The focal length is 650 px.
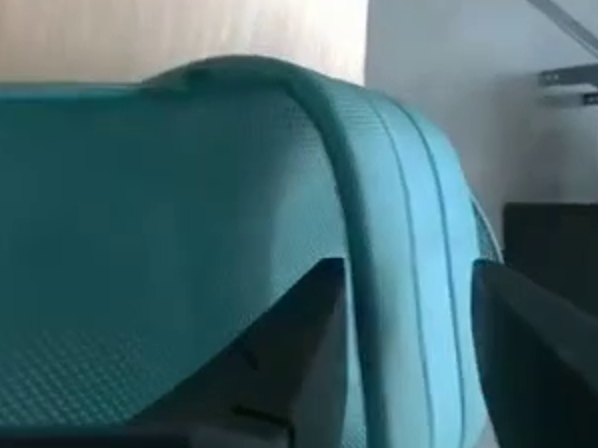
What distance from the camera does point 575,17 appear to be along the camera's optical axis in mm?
2949

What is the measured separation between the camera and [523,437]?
0.085 m

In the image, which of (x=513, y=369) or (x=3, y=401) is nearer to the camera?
(x=513, y=369)

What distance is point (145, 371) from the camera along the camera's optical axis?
0.408 feet

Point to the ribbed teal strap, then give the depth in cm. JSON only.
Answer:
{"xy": [413, 269], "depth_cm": 12.1}

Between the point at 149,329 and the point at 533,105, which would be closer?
the point at 149,329

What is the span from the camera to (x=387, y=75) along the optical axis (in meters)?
1.872

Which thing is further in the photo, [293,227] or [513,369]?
[293,227]

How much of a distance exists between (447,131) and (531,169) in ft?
2.205

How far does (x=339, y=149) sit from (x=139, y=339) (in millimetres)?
51

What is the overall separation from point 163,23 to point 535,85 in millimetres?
2735

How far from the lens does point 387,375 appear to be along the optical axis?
4.41 inches

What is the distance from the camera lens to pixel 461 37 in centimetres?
218.1

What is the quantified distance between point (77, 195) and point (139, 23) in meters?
0.049

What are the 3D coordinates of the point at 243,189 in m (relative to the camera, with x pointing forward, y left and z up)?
(0.133, 0.011, 0.007)

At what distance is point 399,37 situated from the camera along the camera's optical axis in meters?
1.910

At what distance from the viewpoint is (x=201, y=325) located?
0.429 feet

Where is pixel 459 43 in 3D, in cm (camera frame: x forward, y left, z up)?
(217.0, -55.3, 62.5)
